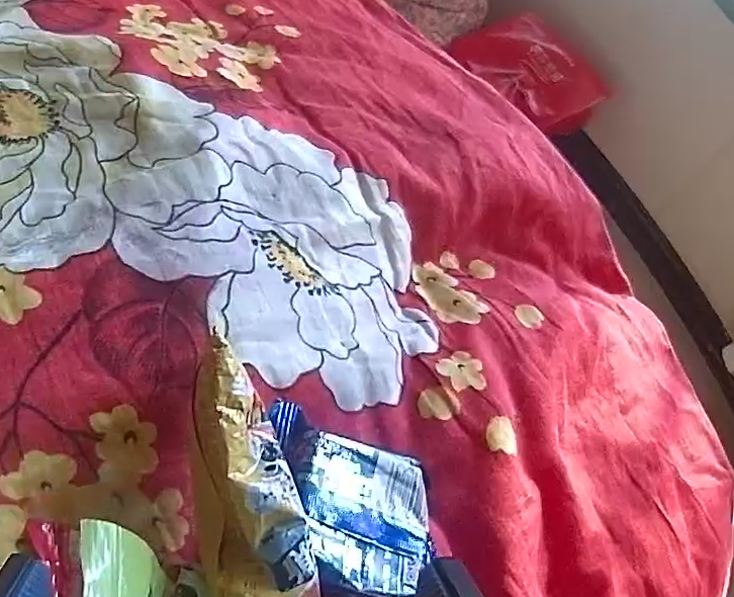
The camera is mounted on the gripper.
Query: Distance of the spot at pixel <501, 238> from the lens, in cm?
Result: ~35.5 centimetres.
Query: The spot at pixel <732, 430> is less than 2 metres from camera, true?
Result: Yes.
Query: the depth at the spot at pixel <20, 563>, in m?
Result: ~0.093 metres.
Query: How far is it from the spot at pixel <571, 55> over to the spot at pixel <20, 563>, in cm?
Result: ~160.7 centimetres.
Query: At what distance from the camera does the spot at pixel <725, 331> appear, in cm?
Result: ~138.8 centimetres.
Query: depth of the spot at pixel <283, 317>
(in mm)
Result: ~237 millimetres.
